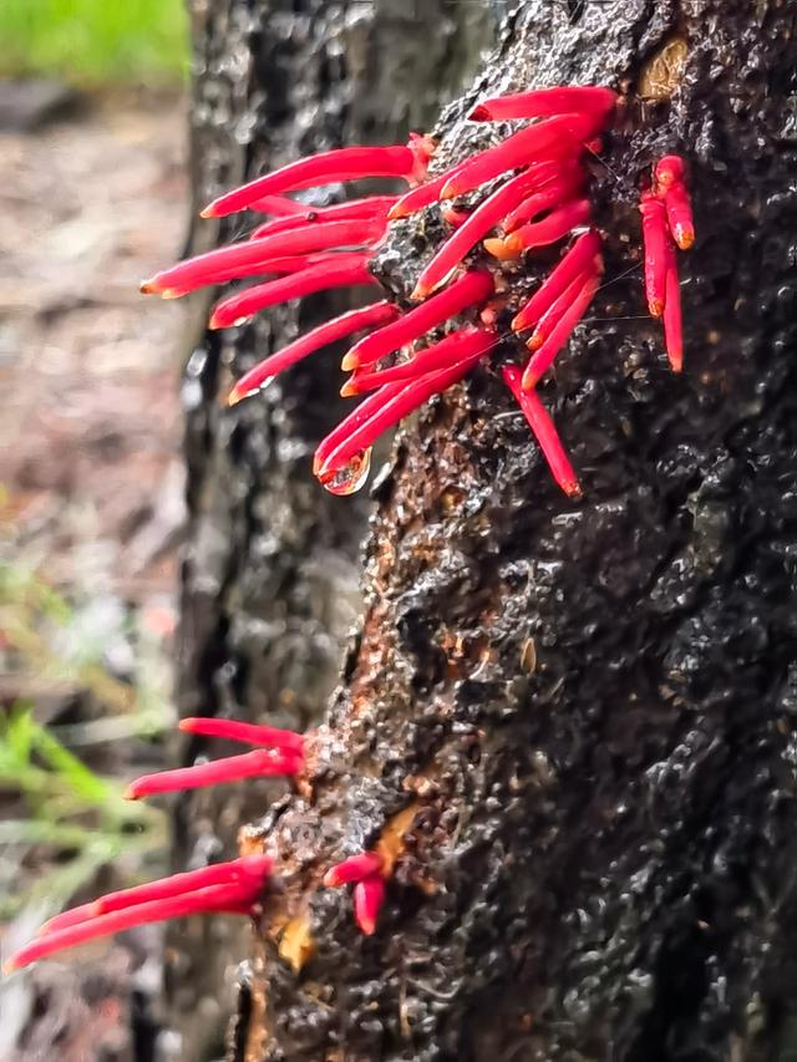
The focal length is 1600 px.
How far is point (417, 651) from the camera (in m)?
0.22
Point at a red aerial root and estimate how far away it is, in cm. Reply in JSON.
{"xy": [260, 255], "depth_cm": 18.9}
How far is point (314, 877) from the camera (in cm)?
23.1
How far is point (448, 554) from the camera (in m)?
0.22
